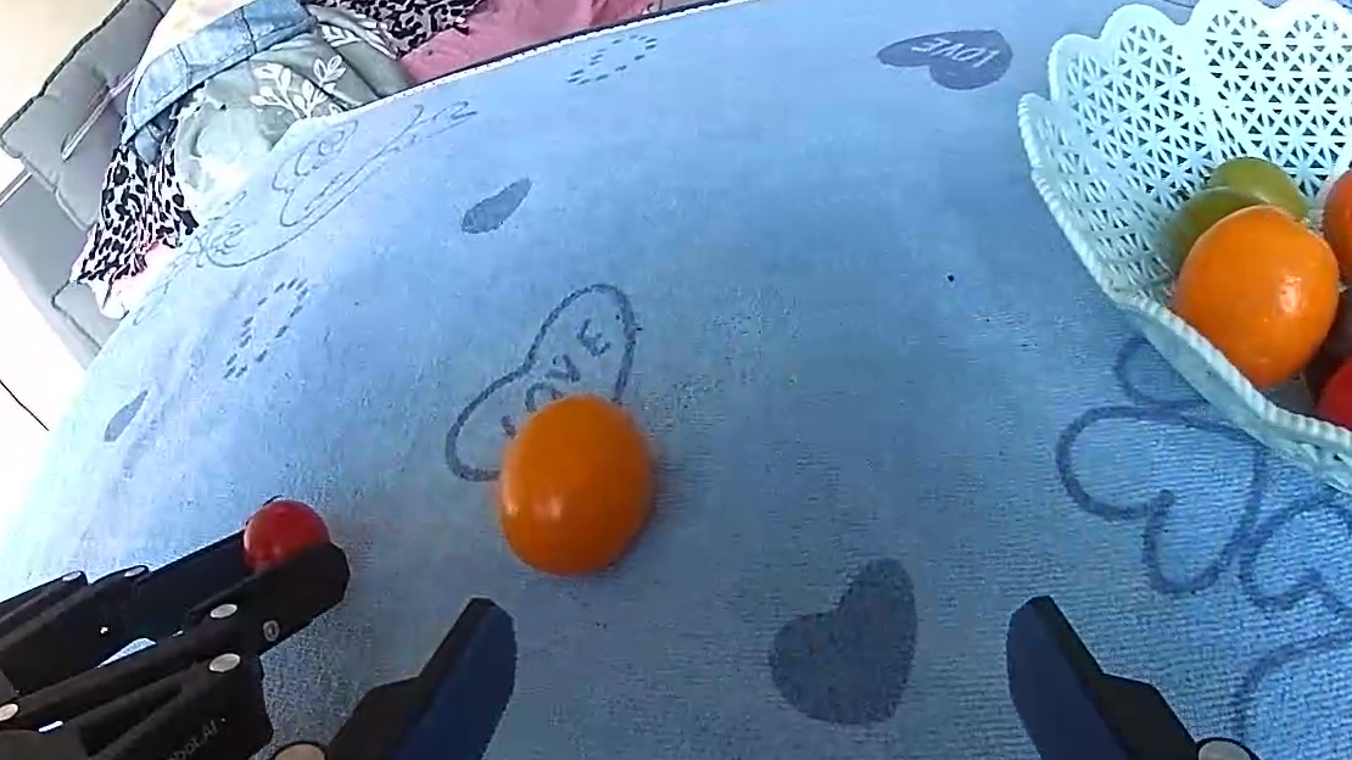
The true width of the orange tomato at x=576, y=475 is 3.7 centimeters.
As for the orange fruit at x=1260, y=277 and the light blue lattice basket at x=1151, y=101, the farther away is the light blue lattice basket.
